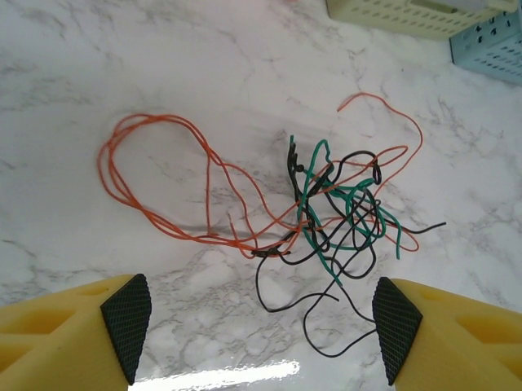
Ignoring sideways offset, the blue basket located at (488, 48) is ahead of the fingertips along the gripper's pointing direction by 357 mm.
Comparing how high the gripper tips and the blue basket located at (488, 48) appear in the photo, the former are lower.
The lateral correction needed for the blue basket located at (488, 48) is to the right.
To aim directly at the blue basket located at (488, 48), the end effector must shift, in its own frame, up.
